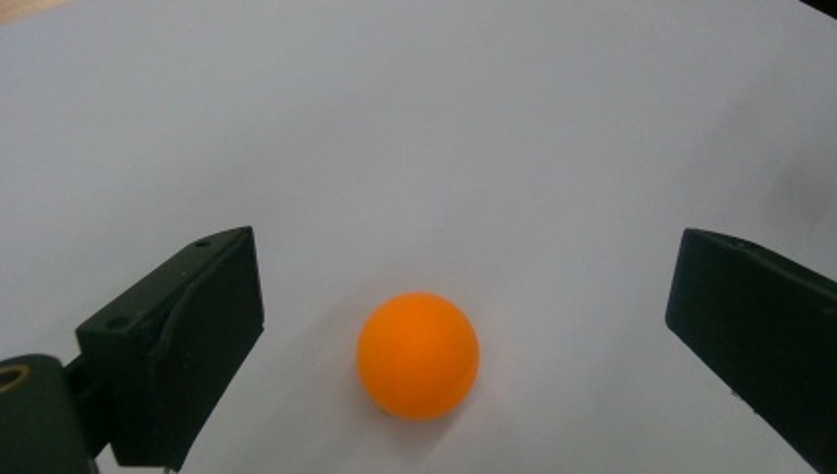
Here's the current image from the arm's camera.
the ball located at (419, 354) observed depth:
127 millimeters
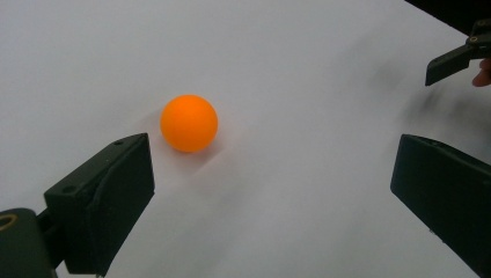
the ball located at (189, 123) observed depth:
164 millimeters
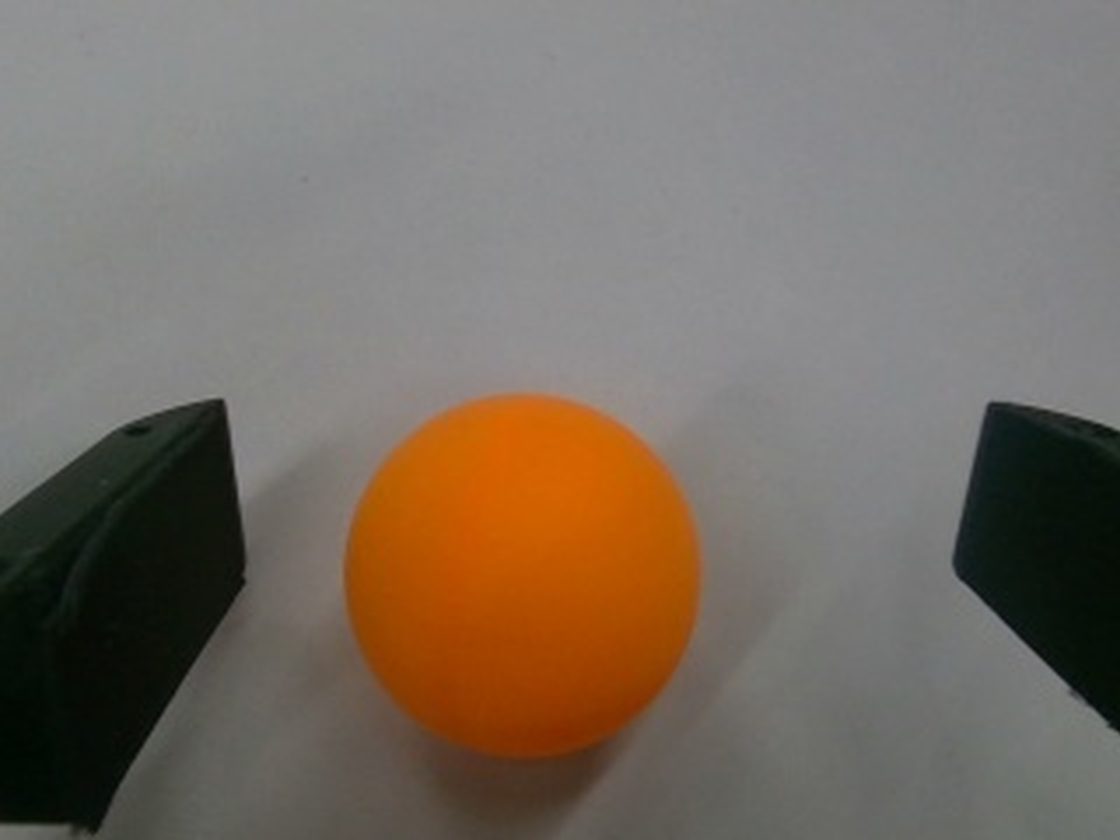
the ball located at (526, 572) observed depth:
73 millimeters
